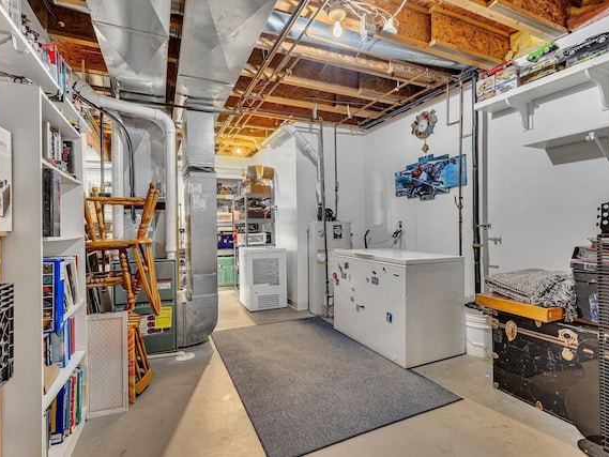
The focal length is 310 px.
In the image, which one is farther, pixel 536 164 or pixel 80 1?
pixel 536 164

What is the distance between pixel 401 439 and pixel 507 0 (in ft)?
9.84

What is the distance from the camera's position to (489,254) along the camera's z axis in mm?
3130

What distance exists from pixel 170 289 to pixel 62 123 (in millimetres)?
1794

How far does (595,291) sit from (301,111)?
12.8ft

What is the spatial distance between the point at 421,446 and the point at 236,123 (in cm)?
440

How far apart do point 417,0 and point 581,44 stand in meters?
1.19

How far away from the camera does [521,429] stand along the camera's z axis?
191 centimetres

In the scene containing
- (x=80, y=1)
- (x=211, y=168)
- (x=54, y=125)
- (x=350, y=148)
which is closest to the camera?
(x=54, y=125)

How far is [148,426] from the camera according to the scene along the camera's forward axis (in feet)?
6.36

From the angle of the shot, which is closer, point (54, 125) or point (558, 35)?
point (54, 125)

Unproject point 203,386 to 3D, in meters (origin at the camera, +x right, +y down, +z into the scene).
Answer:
(-0.80, 1.25, 2.43)

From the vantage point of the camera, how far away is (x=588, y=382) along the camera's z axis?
6.12 ft

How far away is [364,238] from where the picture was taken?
5.01 meters

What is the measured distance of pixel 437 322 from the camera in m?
2.82

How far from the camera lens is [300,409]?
6.93 ft

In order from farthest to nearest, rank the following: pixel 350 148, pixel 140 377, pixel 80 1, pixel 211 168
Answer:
pixel 350 148
pixel 211 168
pixel 140 377
pixel 80 1

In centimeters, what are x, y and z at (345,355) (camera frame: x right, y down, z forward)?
(38, 121, 296)

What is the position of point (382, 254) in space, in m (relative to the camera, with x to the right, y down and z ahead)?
(0.80, 0.26, 3.22)

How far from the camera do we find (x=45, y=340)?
1.55 metres

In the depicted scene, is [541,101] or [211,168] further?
[211,168]

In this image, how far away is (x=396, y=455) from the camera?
171cm

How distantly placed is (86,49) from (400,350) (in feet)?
13.3
